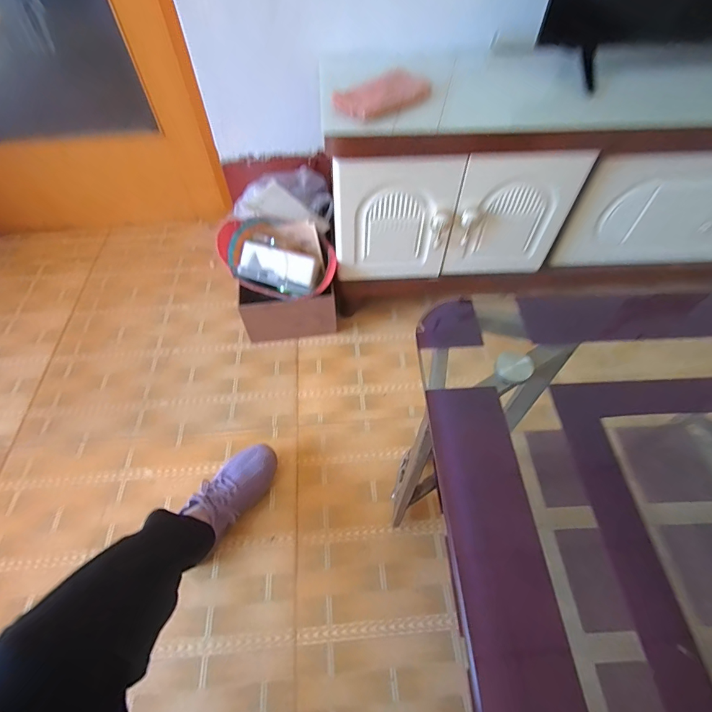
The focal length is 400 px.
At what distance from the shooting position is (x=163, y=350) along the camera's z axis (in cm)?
100.8

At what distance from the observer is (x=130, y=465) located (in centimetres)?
83.0

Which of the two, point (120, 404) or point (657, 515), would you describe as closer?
point (657, 515)

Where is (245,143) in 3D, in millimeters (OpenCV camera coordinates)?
(-277, -531, 988)

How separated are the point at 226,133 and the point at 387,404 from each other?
76.0cm

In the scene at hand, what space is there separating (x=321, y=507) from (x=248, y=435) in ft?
0.74

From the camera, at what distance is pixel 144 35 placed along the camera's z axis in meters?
1.06

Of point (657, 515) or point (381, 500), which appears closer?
point (657, 515)

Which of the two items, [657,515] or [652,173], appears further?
[652,173]

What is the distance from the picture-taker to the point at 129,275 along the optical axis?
3.866 ft

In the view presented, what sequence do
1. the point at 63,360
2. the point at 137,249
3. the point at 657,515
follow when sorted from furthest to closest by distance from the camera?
the point at 137,249, the point at 63,360, the point at 657,515

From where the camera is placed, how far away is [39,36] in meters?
1.97

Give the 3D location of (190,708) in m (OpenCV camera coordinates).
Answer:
(-0.254, 0.542, 0.608)

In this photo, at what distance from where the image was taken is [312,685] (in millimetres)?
626

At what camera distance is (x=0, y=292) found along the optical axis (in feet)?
3.77

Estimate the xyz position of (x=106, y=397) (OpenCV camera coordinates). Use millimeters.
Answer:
(-591, 98, 936)

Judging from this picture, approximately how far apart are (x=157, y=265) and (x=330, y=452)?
2.721 feet

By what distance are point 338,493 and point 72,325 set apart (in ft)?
2.83

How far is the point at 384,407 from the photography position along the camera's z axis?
0.90m

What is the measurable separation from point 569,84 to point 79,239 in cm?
145.2

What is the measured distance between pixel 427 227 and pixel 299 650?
2.654 feet

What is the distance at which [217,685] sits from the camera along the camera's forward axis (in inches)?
24.66

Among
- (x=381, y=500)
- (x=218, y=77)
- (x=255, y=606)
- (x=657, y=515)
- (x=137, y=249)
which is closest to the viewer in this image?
(x=657, y=515)
